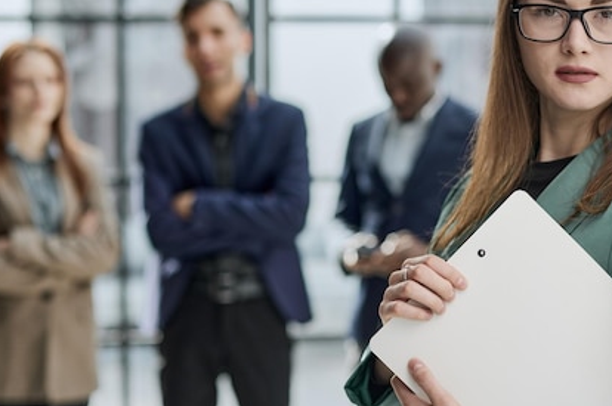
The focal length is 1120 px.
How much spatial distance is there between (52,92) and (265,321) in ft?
3.17

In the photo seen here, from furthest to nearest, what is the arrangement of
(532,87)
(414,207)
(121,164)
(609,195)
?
(121,164) → (414,207) → (532,87) → (609,195)

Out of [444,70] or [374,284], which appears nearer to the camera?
[374,284]

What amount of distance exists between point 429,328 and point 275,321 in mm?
2220

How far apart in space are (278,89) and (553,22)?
10.3 ft

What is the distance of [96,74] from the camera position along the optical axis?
4.32 metres

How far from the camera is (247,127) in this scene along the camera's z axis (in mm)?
3444

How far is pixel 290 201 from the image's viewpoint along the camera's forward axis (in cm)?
335

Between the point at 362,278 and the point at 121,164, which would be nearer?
the point at 362,278

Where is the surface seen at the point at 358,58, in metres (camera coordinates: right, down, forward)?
(0.21, -0.57, 4.36)

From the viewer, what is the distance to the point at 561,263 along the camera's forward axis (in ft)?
3.73

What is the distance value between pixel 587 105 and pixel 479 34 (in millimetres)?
3199

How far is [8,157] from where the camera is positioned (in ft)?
11.3

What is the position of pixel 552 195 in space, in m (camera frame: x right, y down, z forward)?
(0.28, -0.01, 1.24)

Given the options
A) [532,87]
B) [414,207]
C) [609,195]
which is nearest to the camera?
[609,195]

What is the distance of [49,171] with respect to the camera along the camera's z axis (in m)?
3.49

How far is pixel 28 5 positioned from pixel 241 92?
119cm

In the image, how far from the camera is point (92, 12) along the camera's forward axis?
4289 millimetres

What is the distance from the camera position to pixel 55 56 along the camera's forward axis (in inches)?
138

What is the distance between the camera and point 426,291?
118cm

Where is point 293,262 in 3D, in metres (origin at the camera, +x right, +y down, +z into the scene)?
(-0.04, 0.18, 3.42)

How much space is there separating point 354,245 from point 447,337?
7.02 ft
